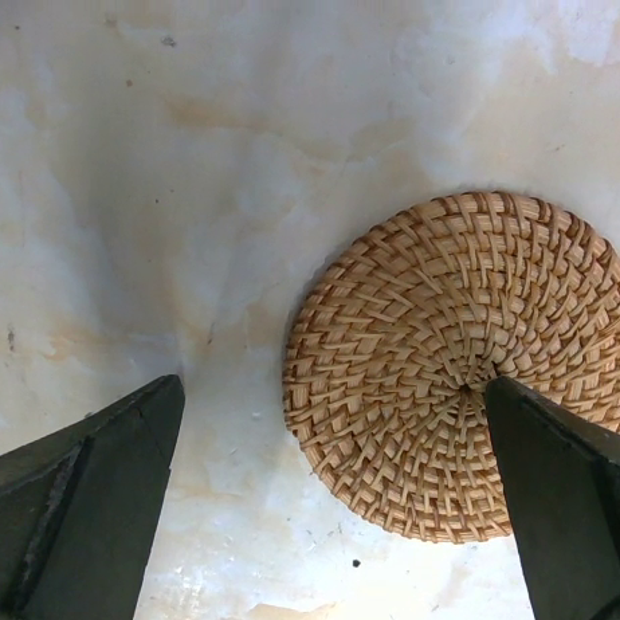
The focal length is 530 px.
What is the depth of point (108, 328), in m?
0.147
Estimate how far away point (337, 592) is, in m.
0.173
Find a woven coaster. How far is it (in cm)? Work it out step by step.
Pixel: (475, 287)
Edge pixels: (321, 478), (608, 243)
Apparent size = sqrt((608 - 321)^2 + (478 - 243)^2) = 371 px
Actual size: about 10.6 cm
Distance = focal length * actual size / apparent size = 530 * 10.6 / 371 = 15.1 cm
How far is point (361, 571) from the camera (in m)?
0.171
